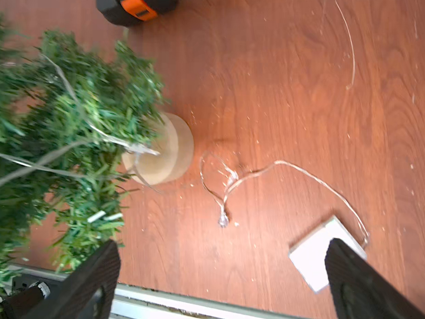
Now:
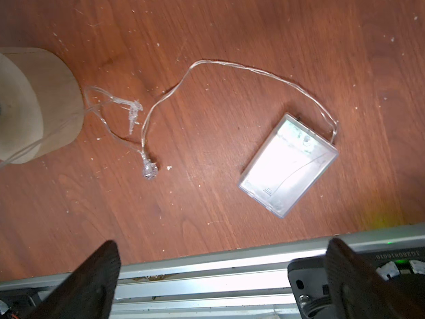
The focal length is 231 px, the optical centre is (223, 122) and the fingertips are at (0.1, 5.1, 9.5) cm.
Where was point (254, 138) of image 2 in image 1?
[306, 224]
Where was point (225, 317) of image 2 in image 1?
out of view
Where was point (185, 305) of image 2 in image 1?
out of view
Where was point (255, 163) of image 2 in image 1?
[302, 243]
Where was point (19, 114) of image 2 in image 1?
[162, 155]
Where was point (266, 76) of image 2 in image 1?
[324, 186]
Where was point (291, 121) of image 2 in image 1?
[336, 222]
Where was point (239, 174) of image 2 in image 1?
[287, 248]
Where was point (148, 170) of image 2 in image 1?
[222, 220]
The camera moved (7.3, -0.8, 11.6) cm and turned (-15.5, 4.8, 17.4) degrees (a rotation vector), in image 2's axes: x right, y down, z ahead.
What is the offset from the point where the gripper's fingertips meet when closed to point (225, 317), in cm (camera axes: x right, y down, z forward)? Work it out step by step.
Same point in image 1: out of view, so can't triangulate
Estimated depth ≈ 28.0 cm
Right of the camera ≈ 0.3 cm
Down from the camera ≈ 22.1 cm
From the fingertips = (right, down, depth) - fingertips = (0.3, 22.1, 28.0) - (0.1, 5.1, 9.5) = (0.2, 17.0, 18.5) cm
If I closed now, would that point be between the fingertips? no
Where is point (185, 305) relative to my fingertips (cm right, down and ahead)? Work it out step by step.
Same point in image 1: out of view, so can't triangulate
Estimated depth ≈ 29.1 cm
Right of the camera ≈ -4.8 cm
Down from the camera ≈ 21.6 cm
From the fingertips = (right, down, depth) - fingertips = (-4.8, 21.6, 29.1) - (0.1, 5.1, 9.5) = (-4.9, 16.5, 19.6) cm
If I closed now, would that point be between the fingertips? no
